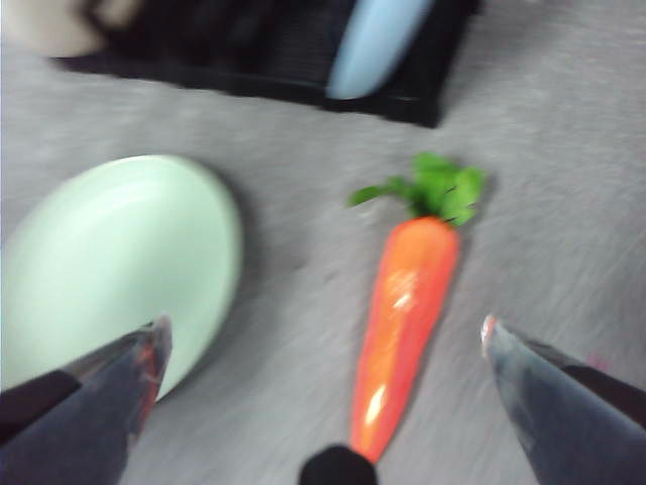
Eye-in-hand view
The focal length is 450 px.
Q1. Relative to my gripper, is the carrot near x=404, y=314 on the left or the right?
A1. right

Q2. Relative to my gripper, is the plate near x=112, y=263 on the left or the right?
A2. left

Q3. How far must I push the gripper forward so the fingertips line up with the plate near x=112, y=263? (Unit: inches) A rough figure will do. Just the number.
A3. 8

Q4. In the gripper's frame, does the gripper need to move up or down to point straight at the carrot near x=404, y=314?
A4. down

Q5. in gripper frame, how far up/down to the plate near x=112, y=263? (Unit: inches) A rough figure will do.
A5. down by 3

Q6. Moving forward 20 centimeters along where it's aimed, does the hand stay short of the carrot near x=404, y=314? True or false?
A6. False

